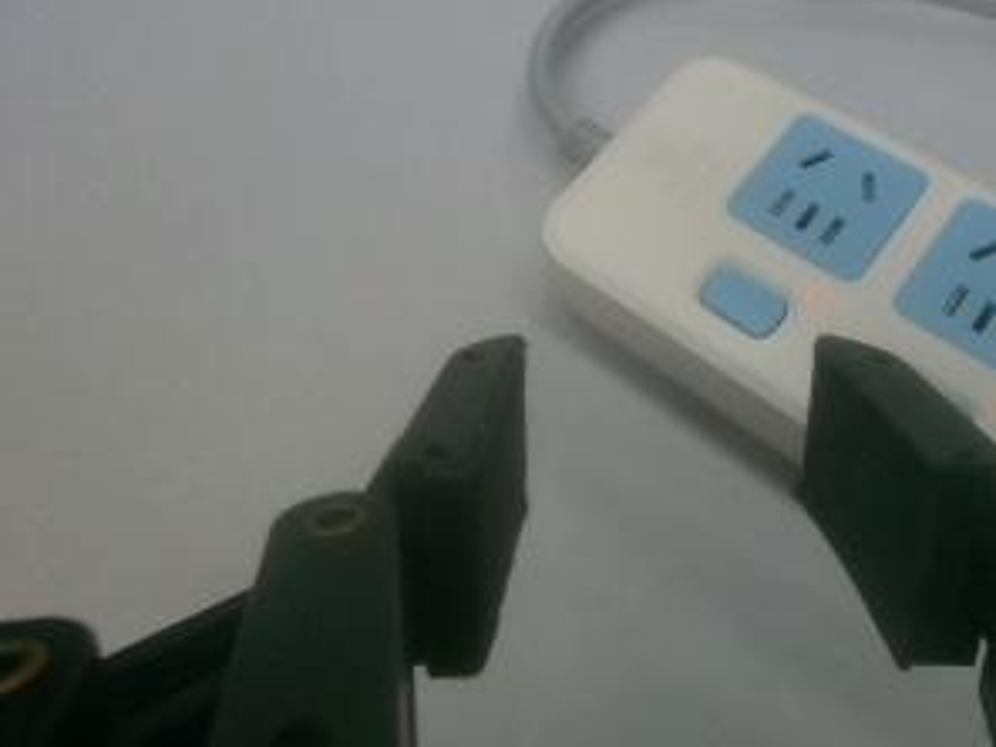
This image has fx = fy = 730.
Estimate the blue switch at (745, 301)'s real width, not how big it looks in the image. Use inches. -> 0.5
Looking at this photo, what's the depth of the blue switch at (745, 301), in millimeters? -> 156
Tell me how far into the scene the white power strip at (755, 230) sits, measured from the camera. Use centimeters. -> 16.3
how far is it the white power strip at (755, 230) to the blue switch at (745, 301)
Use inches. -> 0.7
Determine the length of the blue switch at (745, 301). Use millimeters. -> 17
